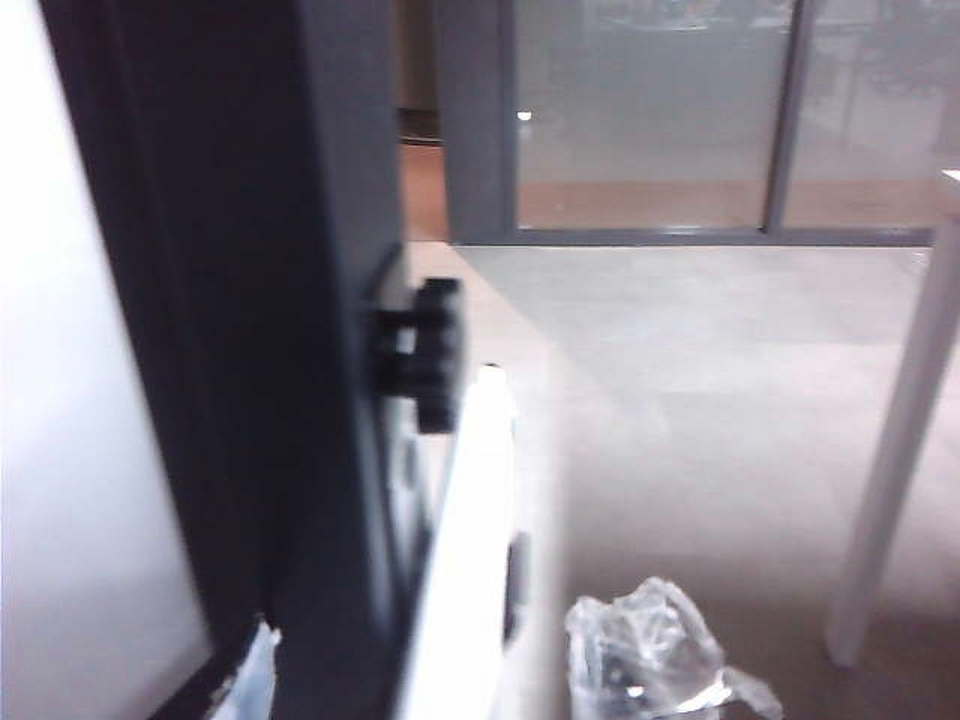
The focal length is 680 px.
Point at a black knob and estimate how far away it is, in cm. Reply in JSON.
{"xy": [425, 371], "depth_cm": 9.2}
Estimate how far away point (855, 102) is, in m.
2.296
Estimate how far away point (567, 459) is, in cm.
147.4
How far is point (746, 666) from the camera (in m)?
1.044
